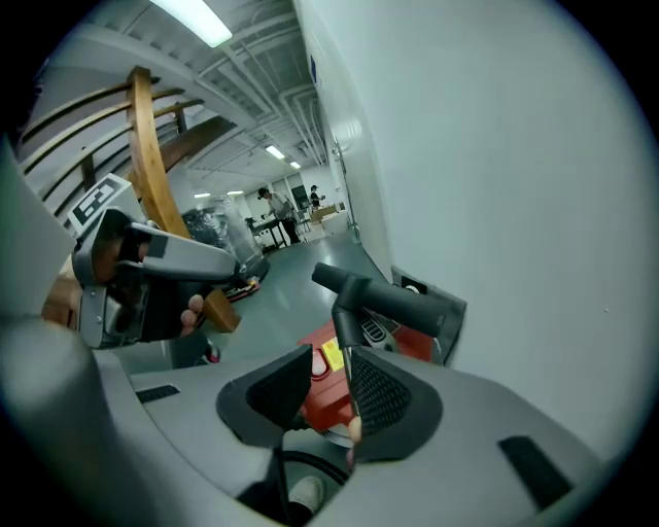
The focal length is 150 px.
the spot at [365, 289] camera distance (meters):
0.221
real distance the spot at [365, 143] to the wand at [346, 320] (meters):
0.725
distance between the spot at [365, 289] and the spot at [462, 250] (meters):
0.207
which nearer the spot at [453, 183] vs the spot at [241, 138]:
spot at [453, 183]
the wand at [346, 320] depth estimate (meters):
0.216
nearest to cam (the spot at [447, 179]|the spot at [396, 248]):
spot at [447, 179]
